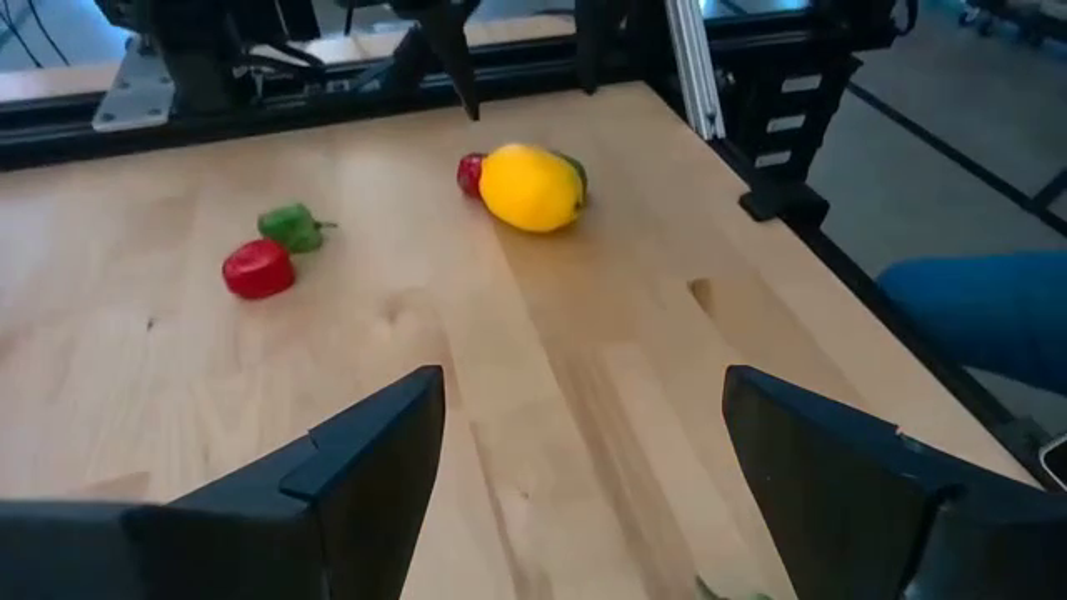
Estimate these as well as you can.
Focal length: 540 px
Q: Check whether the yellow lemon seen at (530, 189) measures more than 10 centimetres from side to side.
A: no
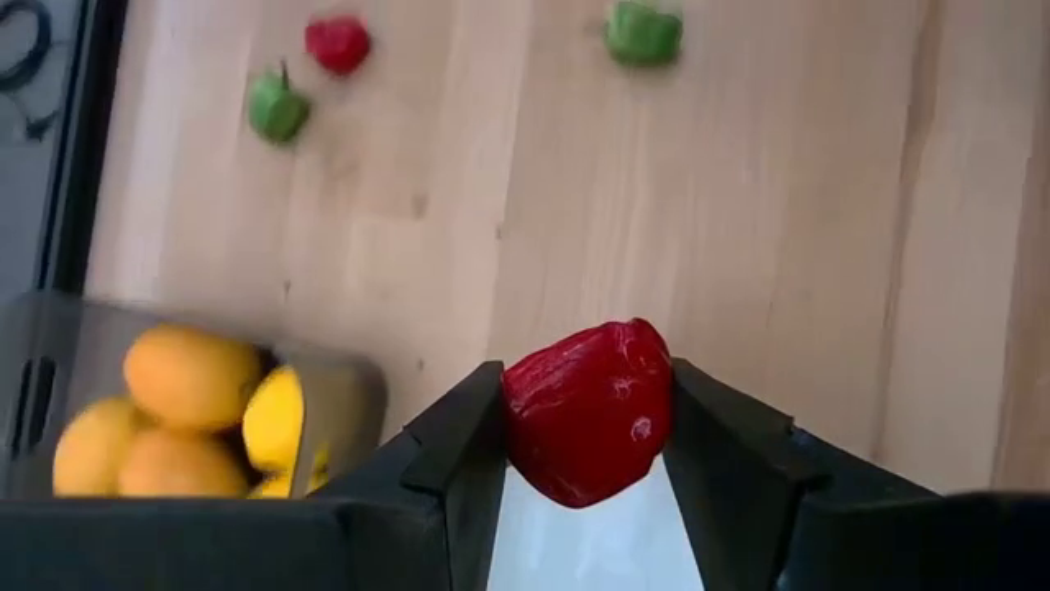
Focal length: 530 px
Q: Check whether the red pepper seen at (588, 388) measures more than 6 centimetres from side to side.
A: no
